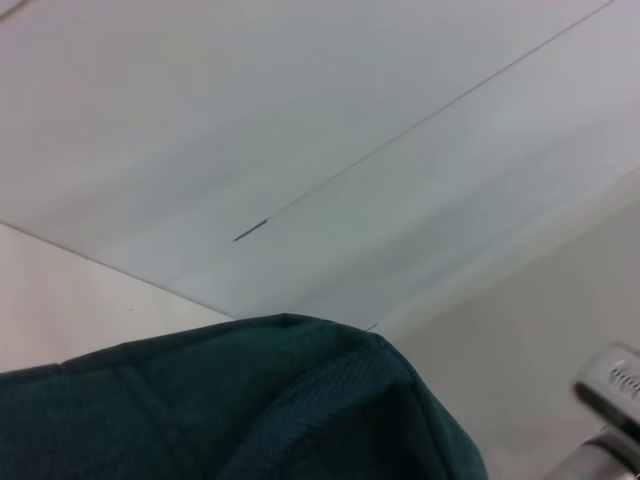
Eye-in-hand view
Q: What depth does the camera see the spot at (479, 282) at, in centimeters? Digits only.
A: 137.6
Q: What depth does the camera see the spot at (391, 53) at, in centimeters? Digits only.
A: 50.8
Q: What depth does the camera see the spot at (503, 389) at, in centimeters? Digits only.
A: 141.3
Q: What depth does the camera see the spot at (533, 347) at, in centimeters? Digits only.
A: 141.0
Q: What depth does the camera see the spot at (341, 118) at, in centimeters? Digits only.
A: 55.7
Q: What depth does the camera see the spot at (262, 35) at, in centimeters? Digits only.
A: 42.5
